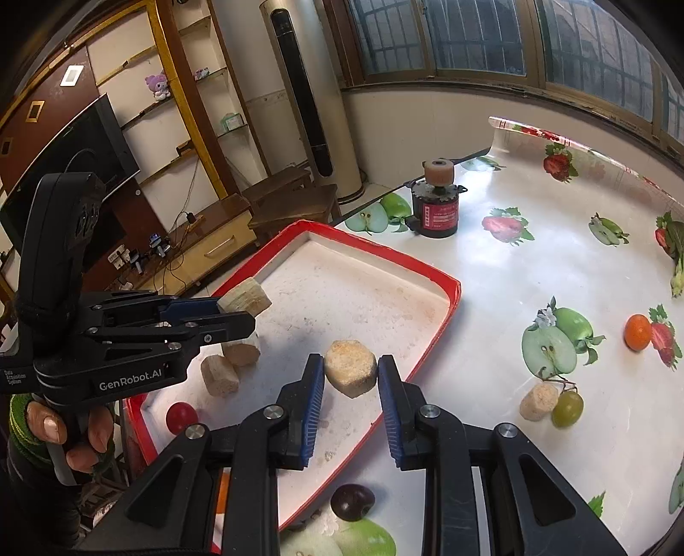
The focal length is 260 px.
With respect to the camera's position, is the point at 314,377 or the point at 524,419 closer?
the point at 314,377

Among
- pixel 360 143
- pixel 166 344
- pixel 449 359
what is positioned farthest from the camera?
pixel 360 143

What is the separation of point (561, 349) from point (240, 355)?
289mm

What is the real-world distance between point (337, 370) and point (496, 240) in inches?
10.64

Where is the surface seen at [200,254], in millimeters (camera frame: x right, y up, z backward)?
(-962, 260, -1501)

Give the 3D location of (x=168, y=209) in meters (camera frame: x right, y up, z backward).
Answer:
(-1.360, 0.643, -1.574)

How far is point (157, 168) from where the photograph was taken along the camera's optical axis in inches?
53.18

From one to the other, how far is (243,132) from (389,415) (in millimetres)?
2087

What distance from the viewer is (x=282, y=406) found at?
0.084m

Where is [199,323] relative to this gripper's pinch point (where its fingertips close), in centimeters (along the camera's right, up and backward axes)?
(-9.2, 1.9, -1.2)

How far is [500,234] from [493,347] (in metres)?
0.167

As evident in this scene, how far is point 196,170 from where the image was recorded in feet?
5.097

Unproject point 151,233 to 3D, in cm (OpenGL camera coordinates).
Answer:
(-148.3, 46.1, -154.0)

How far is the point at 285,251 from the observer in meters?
0.307

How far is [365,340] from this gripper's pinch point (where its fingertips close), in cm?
9.6

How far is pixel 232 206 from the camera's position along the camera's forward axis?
5.402 ft

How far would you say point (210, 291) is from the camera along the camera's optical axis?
1582mm

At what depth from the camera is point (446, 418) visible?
0.076 m

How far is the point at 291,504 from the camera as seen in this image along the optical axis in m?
0.144

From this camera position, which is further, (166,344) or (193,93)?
(193,93)

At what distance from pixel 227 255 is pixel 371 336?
1665 millimetres

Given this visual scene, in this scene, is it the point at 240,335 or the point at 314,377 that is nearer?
the point at 314,377

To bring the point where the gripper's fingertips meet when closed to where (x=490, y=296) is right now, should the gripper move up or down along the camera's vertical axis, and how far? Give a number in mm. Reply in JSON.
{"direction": "up", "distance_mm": 35}

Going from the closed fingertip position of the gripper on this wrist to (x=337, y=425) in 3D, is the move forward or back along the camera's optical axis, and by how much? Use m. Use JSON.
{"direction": "forward", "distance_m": 0.052}

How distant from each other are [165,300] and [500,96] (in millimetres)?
1430

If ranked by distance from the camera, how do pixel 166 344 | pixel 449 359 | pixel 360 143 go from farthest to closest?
1. pixel 360 143
2. pixel 449 359
3. pixel 166 344

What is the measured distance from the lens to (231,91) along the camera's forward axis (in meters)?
1.297
